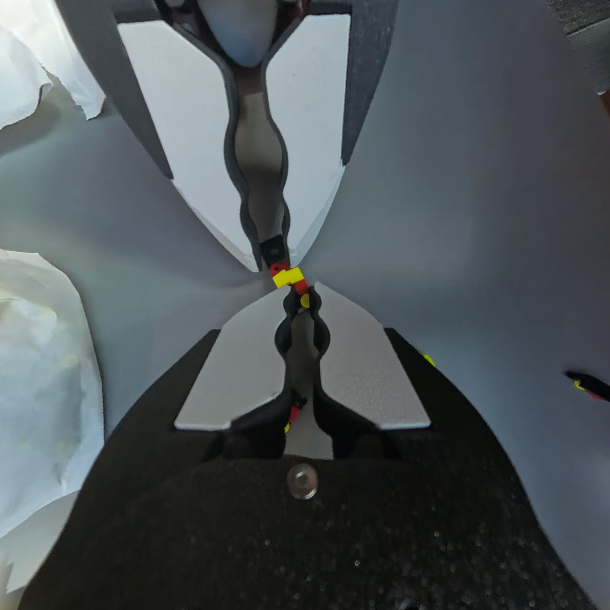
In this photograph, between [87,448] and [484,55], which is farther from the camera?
[484,55]

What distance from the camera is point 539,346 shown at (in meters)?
0.150

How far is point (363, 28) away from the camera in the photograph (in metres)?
0.076

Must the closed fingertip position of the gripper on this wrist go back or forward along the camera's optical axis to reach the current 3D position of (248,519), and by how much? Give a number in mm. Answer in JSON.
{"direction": "back", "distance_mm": 99}

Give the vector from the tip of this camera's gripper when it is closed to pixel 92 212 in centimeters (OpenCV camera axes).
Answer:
(-13.1, -4.8, 1.4)

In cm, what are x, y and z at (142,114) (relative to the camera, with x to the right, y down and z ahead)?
(-5.4, -6.3, 8.5)

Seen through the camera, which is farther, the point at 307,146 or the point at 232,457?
the point at 307,146

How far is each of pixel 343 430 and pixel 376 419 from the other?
0.011m

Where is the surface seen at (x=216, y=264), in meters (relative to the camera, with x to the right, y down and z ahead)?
(-0.054, -0.024, 0.156)

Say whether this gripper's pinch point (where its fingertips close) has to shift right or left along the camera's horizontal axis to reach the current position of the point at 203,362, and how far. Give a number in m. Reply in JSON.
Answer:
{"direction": "left", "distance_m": 0.032}

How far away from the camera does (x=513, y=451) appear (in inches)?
5.69

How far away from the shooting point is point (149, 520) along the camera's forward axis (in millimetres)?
45

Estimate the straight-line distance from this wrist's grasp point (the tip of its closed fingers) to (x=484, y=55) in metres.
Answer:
0.197

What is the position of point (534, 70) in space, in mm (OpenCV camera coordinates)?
(150, -154, 168)

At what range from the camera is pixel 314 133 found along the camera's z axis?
9.3 cm

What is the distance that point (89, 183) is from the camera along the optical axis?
0.525 ft

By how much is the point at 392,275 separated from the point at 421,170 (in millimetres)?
71

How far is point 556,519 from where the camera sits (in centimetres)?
14.1

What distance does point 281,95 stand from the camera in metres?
0.085

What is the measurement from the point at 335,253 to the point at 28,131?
210 millimetres

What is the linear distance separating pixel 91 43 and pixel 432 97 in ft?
0.596

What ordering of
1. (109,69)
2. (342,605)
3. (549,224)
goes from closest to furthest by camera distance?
(342,605)
(109,69)
(549,224)

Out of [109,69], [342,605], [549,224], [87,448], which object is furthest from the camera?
[549,224]

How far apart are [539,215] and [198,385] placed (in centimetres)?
21.0

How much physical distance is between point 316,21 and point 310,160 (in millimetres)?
36

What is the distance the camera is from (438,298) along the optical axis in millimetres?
154

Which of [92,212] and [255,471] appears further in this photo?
[92,212]
